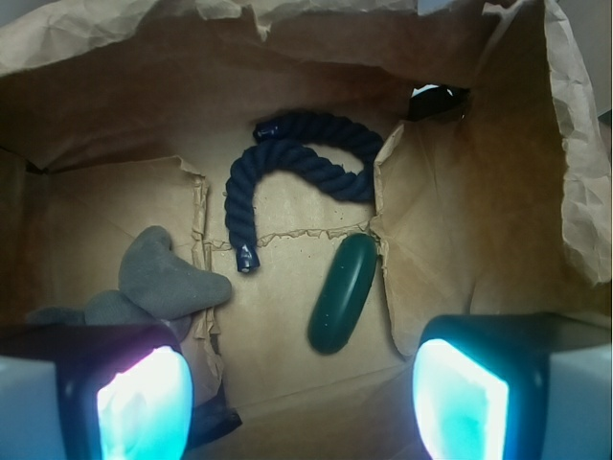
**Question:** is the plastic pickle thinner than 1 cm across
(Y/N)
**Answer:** N

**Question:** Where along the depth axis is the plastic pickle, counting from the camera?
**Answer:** About 17.5 cm

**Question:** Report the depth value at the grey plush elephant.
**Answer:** About 15.0 cm

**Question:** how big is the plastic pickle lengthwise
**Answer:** About 7.4 cm

